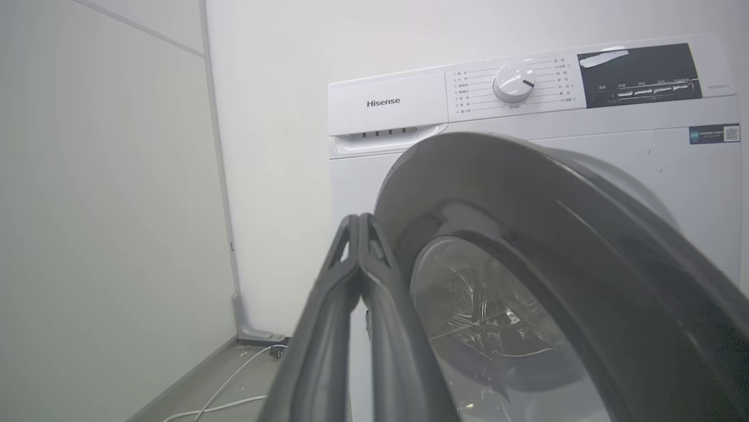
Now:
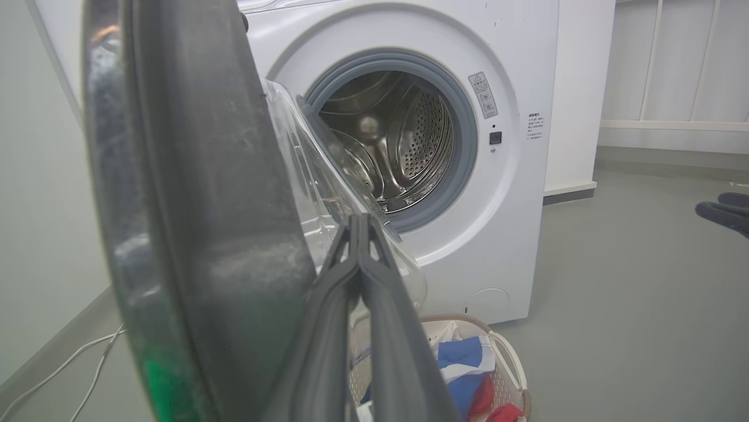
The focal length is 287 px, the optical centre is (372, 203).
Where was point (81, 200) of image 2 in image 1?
[209, 272]
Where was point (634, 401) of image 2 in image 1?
out of view
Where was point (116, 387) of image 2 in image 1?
out of view
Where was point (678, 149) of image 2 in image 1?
out of view
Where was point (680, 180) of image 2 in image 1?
out of view
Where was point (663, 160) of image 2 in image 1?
out of view
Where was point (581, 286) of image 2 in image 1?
out of view
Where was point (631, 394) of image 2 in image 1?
out of view
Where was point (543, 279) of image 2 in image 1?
out of view
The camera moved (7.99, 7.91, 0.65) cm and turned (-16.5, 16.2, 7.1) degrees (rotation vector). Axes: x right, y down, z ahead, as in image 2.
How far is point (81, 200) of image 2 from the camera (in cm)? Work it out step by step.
Same point in image 1: (209, 272)
Lens distortion: too large to triangulate
Depth by eye ≈ 92.1 cm
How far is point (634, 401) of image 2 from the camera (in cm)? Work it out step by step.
Same point in image 1: out of view, so can't triangulate
Depth by eye ≈ 50.5 cm
